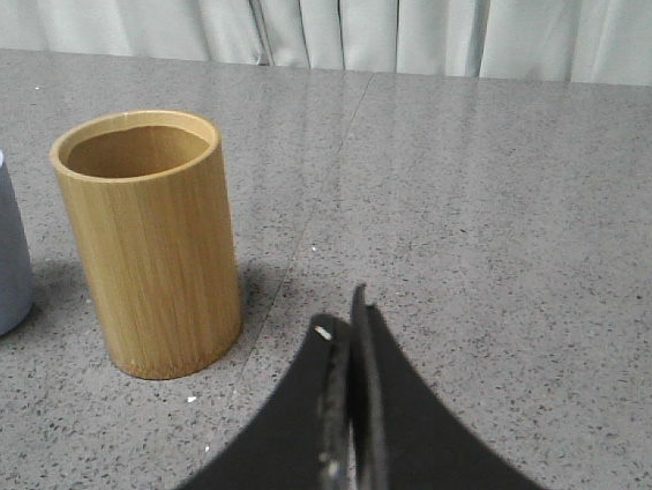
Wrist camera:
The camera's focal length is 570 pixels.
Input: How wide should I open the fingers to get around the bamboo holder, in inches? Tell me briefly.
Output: About 3.0 inches, judging by the image.
